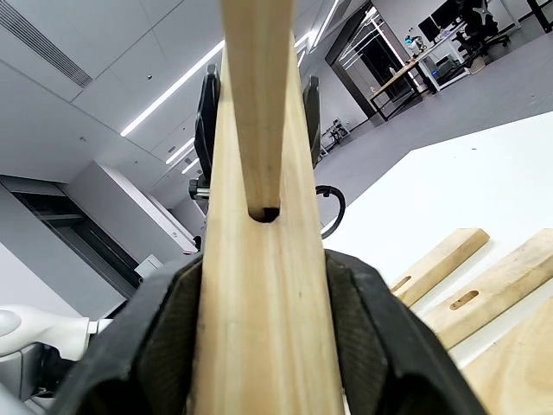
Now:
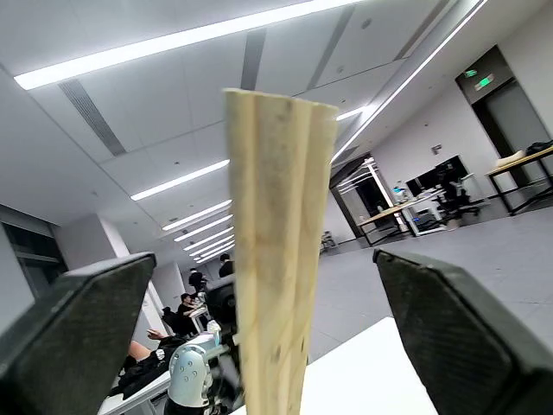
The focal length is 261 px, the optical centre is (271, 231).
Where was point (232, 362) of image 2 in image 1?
hidden
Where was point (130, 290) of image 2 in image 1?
on the gripper
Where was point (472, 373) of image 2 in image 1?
on the gripper
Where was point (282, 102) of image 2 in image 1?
out of view
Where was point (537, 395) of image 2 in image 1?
on the gripper
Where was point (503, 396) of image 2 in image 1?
on the gripper
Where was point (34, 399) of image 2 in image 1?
on the gripper
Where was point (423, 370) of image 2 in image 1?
on the gripper
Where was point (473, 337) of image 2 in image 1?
on the gripper
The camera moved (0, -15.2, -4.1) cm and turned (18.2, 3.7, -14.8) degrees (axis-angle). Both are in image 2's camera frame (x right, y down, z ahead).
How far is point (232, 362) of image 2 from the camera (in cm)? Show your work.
Same point in image 1: hidden, so can't triangulate
Depth by eye ≈ 29.8 cm
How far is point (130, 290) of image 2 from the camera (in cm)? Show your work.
Same point in image 1: it moves with the camera, so can't triangulate
Depth by eye ≈ 7.6 cm
